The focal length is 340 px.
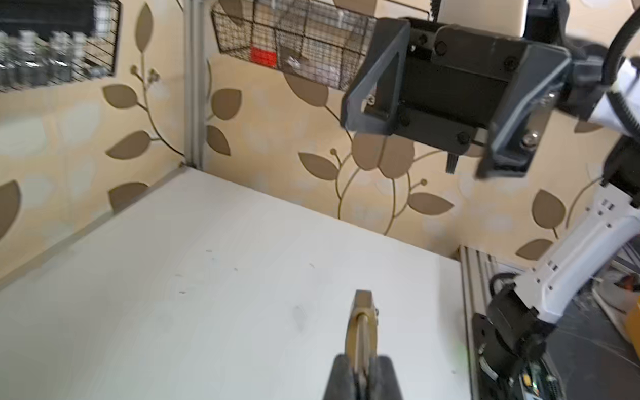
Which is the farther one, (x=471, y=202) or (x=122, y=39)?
(x=471, y=202)

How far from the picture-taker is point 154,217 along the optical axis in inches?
28.98

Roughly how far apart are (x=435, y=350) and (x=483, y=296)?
197 millimetres

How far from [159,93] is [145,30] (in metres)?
0.13

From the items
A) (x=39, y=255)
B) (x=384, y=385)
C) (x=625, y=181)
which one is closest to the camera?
(x=384, y=385)

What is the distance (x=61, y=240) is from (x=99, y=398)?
32.2cm

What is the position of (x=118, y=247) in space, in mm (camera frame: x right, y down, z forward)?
(-350, 77, 660)

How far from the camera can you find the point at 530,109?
0.16m

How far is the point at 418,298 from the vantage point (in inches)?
25.91

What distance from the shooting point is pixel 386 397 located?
0.251 ft

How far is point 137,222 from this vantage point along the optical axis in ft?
2.35

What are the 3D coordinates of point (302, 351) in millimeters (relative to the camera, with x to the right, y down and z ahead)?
(-23, 216, 541)

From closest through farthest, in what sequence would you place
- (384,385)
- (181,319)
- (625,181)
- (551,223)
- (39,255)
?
(384,385) → (625,181) → (181,319) → (39,255) → (551,223)

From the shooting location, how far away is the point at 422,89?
206 millimetres

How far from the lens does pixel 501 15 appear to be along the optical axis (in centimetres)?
17.5

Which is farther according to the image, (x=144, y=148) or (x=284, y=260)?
(x=144, y=148)

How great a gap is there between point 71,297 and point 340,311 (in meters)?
0.41

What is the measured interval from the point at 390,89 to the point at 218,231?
1.966 feet

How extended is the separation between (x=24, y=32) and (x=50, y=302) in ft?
1.21

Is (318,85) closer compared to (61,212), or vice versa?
(61,212)

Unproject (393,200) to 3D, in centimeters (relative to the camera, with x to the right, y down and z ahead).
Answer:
(19.1, 0.1, 84.4)

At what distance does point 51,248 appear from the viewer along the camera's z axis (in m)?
0.64

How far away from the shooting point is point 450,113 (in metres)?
0.20
